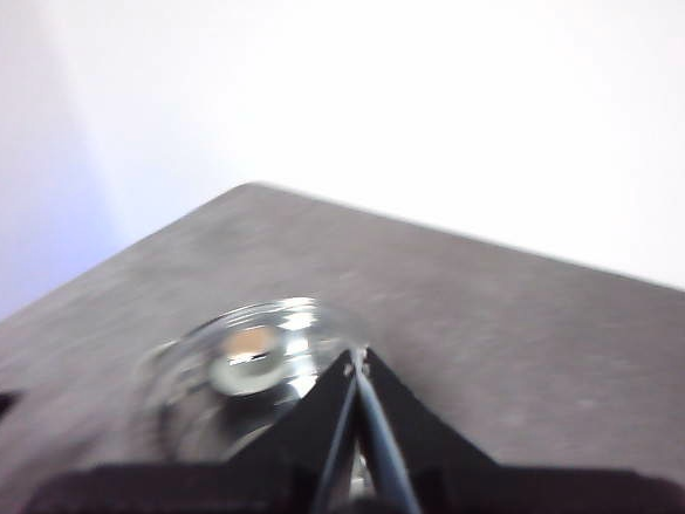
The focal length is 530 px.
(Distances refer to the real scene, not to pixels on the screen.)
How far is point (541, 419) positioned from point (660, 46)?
0.465 metres

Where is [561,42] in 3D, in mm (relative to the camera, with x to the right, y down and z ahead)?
(286, -280, 687)

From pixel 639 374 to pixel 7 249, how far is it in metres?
1.192

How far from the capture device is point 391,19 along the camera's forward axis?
2.637 ft

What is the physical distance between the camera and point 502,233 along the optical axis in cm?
88.8

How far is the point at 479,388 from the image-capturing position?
649 mm

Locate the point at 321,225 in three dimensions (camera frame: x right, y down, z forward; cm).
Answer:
(-4.0, -6.0, 100.3)

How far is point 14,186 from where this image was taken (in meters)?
1.126

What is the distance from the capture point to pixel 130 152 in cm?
138.7

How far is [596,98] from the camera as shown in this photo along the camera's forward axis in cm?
69.5

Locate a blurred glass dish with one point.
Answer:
(249,361)

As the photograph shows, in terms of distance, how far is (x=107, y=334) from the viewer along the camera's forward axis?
80.5 centimetres

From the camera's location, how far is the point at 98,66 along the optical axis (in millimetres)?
1262

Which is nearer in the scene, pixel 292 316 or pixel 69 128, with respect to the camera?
pixel 292 316

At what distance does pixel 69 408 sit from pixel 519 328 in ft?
1.984

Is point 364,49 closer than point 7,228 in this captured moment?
Yes

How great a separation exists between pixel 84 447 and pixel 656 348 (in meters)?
0.717
